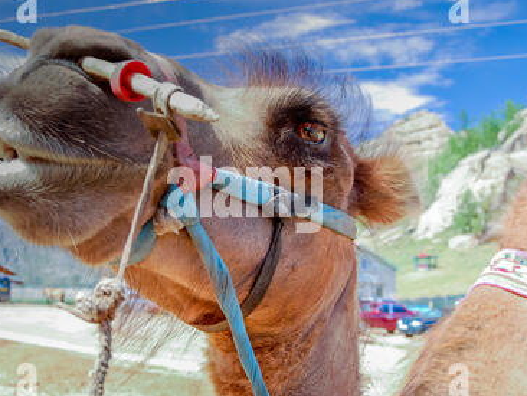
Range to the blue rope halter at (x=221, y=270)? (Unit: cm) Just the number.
98.0
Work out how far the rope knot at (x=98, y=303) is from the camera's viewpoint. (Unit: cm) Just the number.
91.0
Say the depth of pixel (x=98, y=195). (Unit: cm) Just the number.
87.4
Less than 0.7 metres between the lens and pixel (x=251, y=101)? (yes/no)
No.
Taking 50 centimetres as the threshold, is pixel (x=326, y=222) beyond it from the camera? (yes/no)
Yes.
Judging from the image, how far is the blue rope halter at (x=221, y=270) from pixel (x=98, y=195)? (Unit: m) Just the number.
0.196
